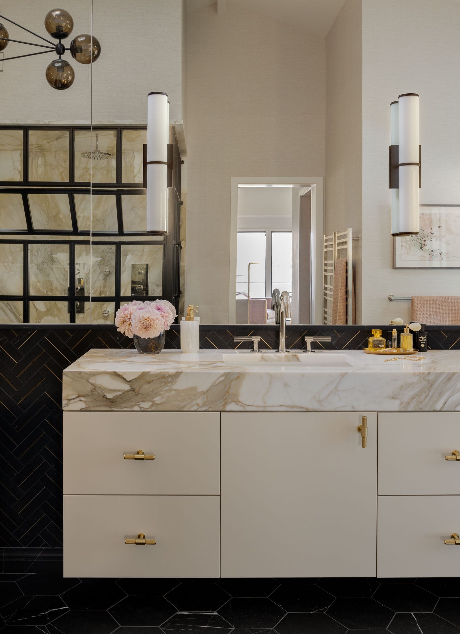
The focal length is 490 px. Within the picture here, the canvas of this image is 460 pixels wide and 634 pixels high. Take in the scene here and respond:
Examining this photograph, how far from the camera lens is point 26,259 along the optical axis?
2.12 metres

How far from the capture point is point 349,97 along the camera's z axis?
207 cm

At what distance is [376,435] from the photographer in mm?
1649

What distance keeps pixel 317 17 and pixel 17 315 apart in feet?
5.90

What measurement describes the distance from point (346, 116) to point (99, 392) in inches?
59.2

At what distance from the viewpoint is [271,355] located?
80.1 inches

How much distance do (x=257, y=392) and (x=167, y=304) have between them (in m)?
0.59

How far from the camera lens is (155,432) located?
5.40 feet

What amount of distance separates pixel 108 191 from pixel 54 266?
1.31 feet

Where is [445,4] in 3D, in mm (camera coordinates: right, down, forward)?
(902, -1313, 2062)

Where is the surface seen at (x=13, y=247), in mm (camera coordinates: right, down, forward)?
(-932, -297, 2113)

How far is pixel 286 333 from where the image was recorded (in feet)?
7.06

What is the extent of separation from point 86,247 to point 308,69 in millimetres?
1205

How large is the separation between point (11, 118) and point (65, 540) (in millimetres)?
1700

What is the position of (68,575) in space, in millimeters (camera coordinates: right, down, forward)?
(-548, 881, 1673)

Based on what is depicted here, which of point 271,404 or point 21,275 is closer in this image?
point 271,404

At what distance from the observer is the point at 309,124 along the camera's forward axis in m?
2.07

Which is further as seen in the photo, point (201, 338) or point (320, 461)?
point (201, 338)

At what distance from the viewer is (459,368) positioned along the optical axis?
1690 millimetres

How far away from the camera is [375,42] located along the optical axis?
6.83ft
